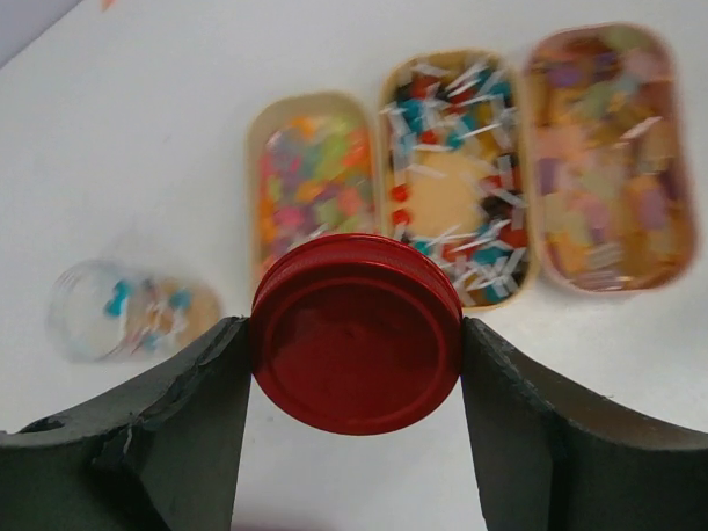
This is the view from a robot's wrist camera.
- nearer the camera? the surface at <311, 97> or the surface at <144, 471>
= surface at <144, 471>
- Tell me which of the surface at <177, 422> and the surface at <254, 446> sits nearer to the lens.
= surface at <177, 422>
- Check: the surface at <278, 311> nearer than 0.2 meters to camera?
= yes
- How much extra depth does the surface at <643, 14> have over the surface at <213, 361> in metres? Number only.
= 0.278
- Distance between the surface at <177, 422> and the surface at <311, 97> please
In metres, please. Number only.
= 0.342
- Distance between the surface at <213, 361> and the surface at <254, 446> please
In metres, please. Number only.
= 0.317
